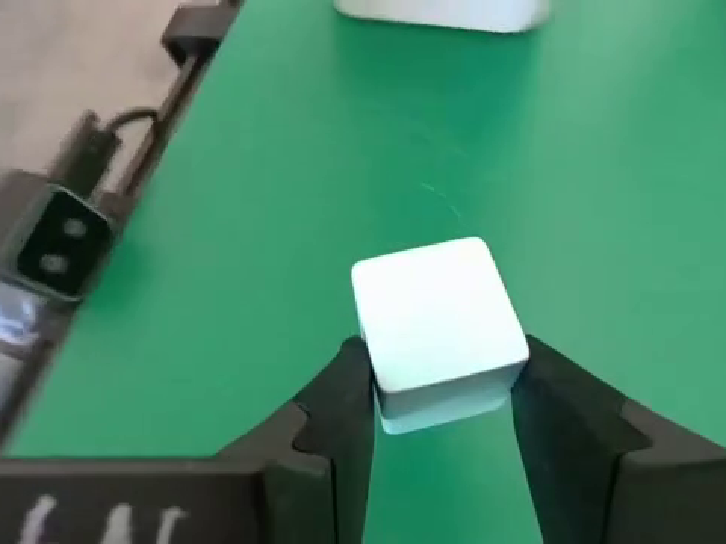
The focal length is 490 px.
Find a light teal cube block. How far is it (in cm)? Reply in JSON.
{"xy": [440, 327], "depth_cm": 9.4}
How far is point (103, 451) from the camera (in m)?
0.21
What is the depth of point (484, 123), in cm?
24.9
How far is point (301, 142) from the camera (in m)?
0.25
